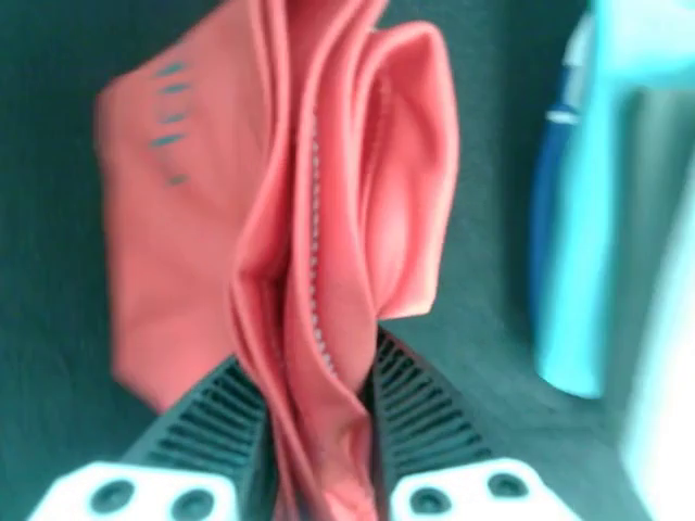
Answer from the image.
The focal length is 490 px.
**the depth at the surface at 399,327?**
21.8 cm or so.

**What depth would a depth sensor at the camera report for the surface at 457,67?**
20.7 cm.

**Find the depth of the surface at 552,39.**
Its depth is about 20.5 cm.

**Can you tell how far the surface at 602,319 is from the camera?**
I'd estimate 17.9 cm.

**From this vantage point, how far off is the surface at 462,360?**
22.0 cm from the camera.

